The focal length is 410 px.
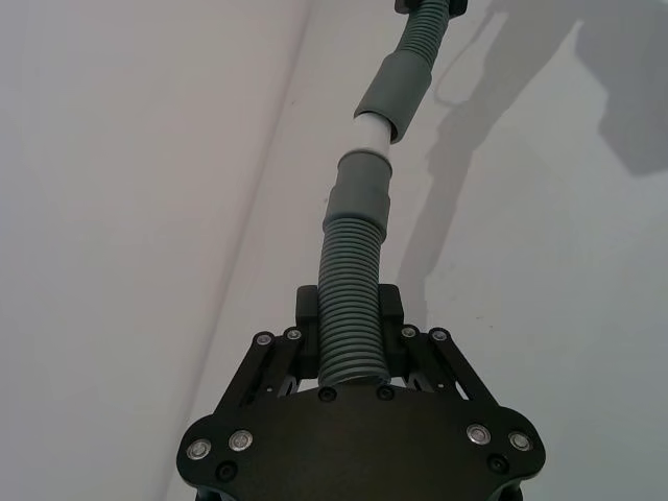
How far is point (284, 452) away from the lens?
0.278ft

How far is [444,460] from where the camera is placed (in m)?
0.083

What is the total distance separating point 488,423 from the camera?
0.302 feet

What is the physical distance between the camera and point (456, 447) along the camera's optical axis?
8.6 cm

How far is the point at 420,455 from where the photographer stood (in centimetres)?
8.4

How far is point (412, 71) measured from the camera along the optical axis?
19.0 centimetres

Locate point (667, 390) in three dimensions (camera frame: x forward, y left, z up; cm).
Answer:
(12.2, -10.0, -4.2)

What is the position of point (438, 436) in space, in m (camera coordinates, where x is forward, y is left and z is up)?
(0.088, -0.023, -0.040)

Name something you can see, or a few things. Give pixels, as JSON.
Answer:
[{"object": "socket", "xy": [395, 96]}]

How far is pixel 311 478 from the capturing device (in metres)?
0.080

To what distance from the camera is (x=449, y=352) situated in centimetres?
12.6
